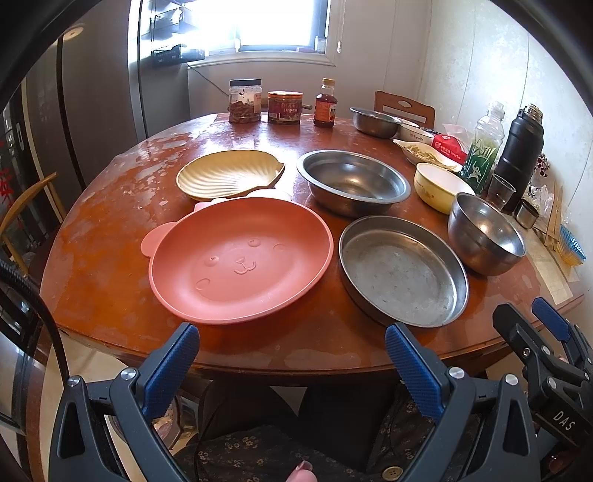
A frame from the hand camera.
Input: How far away does the spot at (349, 331) sit from the point where this was shot?
(A) 16.5 cm
(B) 28.6 cm
Output: (A)
Input: How distant is the spot at (349, 331) from the spot at (163, 394)?
(A) 13.6 cm
(B) 6.8 cm
(C) 4.8 cm
(D) 9.6 cm
Output: (A)
Input: Pick the farther one: the spot at (240, 162) or the spot at (116, 268).
(A) the spot at (240, 162)
(B) the spot at (116, 268)
Output: (A)
Input: Is the spot at (141, 139) farther from the camera than the spot at (365, 180)?
(A) Yes
(B) No
Output: (A)
Input: Between the spot at (163, 394) and the spot at (441, 134), what's closest to the camera?
(A) the spot at (163, 394)
(B) the spot at (441, 134)
Output: (A)
